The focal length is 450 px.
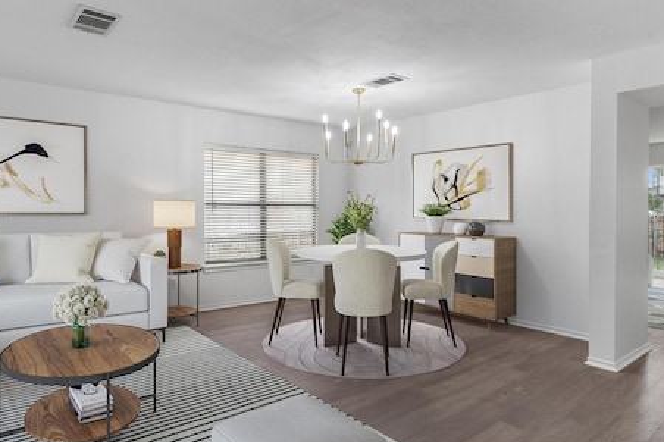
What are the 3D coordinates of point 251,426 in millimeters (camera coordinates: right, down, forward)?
(-271, 684, 1510)

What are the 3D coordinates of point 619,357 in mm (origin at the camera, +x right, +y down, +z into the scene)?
(2140, 1020, 3617)

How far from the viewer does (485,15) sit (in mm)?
2799

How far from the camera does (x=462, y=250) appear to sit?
4965mm

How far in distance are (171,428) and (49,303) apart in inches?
61.7

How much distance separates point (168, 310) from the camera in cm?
434

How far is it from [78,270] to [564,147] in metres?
4.62

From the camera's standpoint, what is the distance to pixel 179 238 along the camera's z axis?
463 centimetres

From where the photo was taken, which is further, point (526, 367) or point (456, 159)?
point (456, 159)

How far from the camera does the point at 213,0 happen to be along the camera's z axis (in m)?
2.48

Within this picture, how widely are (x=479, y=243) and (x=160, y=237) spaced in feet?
11.2

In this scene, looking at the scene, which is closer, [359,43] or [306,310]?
[359,43]

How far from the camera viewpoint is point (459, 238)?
4974mm

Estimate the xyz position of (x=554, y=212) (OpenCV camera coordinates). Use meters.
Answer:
(2.16, -0.09, 4.62)

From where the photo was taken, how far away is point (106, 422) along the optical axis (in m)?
2.18

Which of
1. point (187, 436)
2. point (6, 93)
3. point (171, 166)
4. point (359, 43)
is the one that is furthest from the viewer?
point (171, 166)

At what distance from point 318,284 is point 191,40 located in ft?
7.35

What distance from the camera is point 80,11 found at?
2552 mm

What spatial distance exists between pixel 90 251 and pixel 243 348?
1602mm

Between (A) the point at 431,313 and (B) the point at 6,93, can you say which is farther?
(A) the point at 431,313

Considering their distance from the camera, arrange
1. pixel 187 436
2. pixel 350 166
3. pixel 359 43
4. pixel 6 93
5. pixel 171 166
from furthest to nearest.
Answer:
1. pixel 350 166
2. pixel 171 166
3. pixel 6 93
4. pixel 359 43
5. pixel 187 436

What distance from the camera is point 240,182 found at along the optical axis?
5562 millimetres

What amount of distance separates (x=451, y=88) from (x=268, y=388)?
3.23 meters
